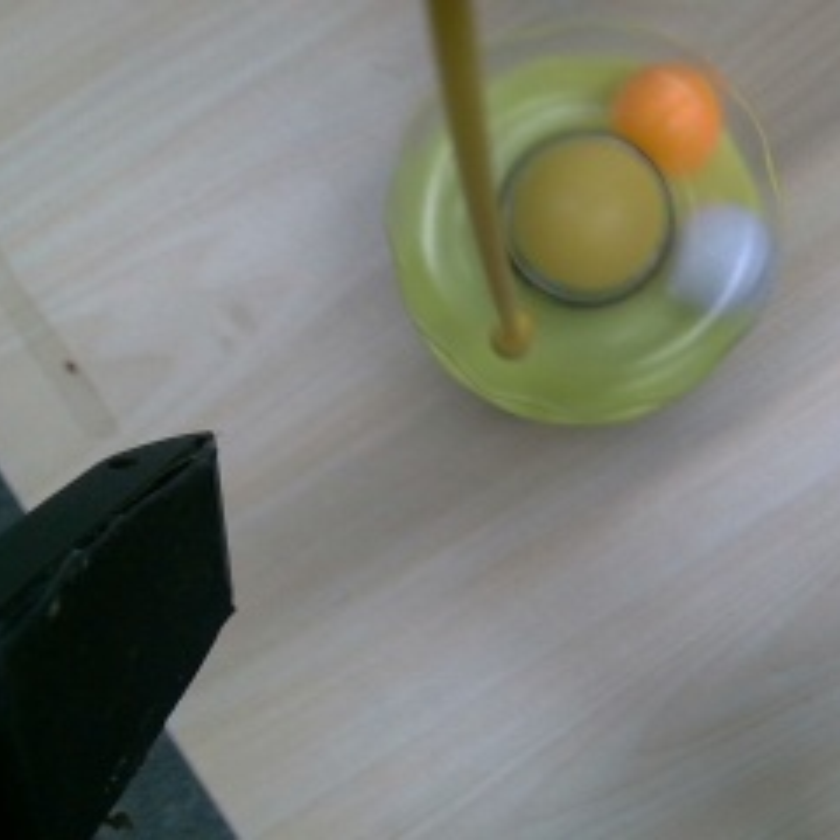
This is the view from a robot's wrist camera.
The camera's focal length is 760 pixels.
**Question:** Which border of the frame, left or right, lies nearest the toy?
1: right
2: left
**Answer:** 1

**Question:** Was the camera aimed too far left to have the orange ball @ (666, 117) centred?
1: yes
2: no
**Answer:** 1

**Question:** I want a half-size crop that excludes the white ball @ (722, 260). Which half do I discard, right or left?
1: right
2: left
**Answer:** 1

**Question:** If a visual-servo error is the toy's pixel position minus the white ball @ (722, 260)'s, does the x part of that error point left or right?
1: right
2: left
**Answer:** 2

